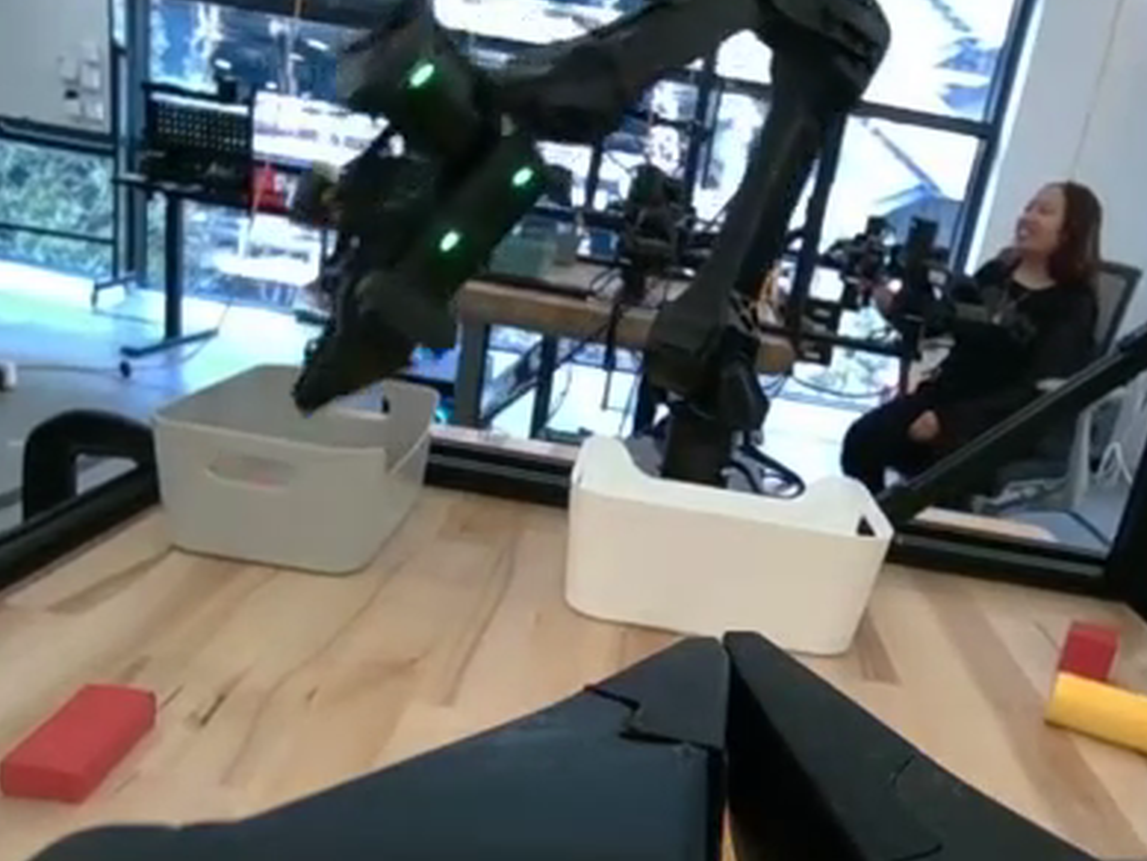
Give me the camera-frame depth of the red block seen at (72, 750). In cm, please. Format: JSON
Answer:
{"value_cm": 37.2}
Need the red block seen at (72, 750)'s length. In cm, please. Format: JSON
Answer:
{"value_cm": 6.1}
